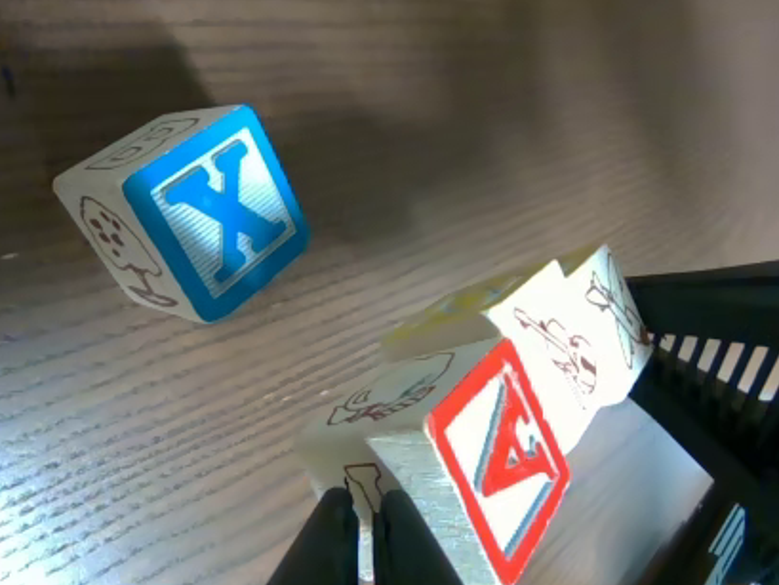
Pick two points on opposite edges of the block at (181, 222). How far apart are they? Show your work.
Actual size ≈ 3.9 cm
Edges: (107, 266), (278, 166)
Size in the image = √((278 - 107)² + (266 - 166)²) = 198 px
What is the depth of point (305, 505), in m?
0.178
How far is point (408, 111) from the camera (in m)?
0.185
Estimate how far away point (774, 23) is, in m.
0.460
